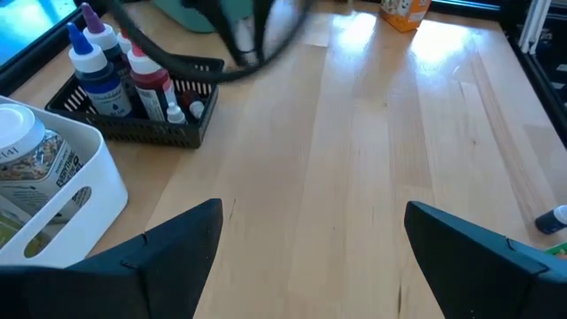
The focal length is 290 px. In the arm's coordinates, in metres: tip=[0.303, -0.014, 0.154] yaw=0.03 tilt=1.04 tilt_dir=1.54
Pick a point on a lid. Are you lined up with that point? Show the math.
Lid: at (22, 128)
Spot straight below the gripper: (280, 310)
Offset right in the image ≈ -0.182 m
Offset up in the image ≈ 0.081 m
Image right, in the arm's axes = (cos(yaw), sin(yaw)) = (cos(0.03), sin(0.03)) = (1.000, 0.030)
Image up, in the arm's axes = (-sin(yaw), cos(yaw)) = (-0.030, 1.000)
Move = offset right × image right + offset up × image up = -0.182 × (1.000, 0.030) + 0.081 × (-0.030, 1.000) = (-0.184, 0.076) m
Target = tip + move = (0.303, -0.014) + (-0.184, 0.076) = (0.119, 0.062) m
Length of the move = √((-0.184)² + 0.076²) = 0.199 m
Lined up (within 0.02 m)? 0.199 ≥ 0.02, so no
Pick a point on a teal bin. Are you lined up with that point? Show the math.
Teal bin: at (190, 20)
Spot straight below the gripper: (280, 310)
Offset right in the image ≈ -0.150 m
Offset up in the image ≈ 0.400 m
Image right, in the arm's axes = (cos(yaw), sin(yaw)) = (cos(0.03), sin(0.03)) = (1.000, 0.030)
Image up, in the arm's axes = (-sin(yaw), cos(yaw)) = (-0.030, 1.000)
Move = offset right × image right + offset up × image up = -0.150 × (1.000, 0.030) + 0.400 × (-0.030, 1.000) = (-0.162, 0.396) m
Target = tip + move = (0.303, -0.014) + (-0.162, 0.396) = (0.141, 0.382) m
Length of the move = √((-0.162)² + 0.396²) = 0.428 m
Lined up (within 0.02 m)? 0.428 ≥ 0.02, so no
